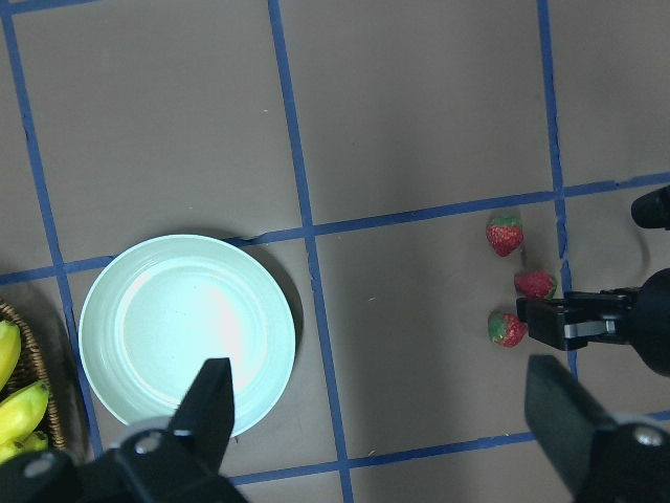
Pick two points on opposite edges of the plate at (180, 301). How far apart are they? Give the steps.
Real size ≈ 18.7 cm
Opposite edges: (80, 320), (294, 344)
Size in the image = √((294 - 80)² + (344 - 320)²) = 215 px
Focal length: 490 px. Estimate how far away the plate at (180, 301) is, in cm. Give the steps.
Distance from the camera = focal length · real size / size in the image = 490 · 18.7 / 215 = 42.6 cm
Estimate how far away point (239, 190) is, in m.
0.442
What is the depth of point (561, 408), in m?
0.122
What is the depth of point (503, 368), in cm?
46.9
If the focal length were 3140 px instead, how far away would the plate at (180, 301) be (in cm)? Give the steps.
Distance from the camera = focal length · real size / size in the image = 3140 · 18.7 / 215 = 273.1 cm
